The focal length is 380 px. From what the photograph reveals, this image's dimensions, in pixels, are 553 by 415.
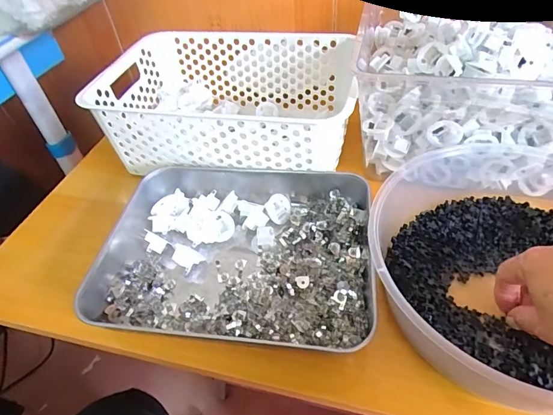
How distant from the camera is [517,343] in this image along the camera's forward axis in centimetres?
30.7

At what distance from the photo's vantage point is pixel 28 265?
47.7 cm

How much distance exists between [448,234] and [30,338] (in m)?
0.874

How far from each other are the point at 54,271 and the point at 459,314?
0.485m

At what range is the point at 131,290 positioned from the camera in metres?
0.373

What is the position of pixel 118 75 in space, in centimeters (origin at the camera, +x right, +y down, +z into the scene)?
(-19.9, -16.6, 48.2)

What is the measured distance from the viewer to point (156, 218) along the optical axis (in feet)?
1.388

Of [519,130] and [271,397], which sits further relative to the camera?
[271,397]

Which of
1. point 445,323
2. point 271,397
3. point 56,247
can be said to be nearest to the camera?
point 445,323

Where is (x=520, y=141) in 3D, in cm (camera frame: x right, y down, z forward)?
(24.3, -6.6, 38.2)

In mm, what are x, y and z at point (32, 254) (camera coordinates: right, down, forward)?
(-310, 59, 487)

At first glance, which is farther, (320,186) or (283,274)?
(320,186)

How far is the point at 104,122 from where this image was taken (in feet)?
1.438

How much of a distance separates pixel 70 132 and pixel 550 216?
84.0 centimetres

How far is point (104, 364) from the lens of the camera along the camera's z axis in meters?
0.878

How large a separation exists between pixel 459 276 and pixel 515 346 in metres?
0.073

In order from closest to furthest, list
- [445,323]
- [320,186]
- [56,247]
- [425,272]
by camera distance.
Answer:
1. [445,323]
2. [425,272]
3. [320,186]
4. [56,247]

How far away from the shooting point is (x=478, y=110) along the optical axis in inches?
14.95

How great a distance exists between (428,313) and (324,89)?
0.343 m

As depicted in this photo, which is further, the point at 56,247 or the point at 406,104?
the point at 56,247

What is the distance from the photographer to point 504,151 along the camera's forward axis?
1.257ft

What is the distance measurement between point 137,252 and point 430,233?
30.1 centimetres

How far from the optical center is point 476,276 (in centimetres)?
35.8
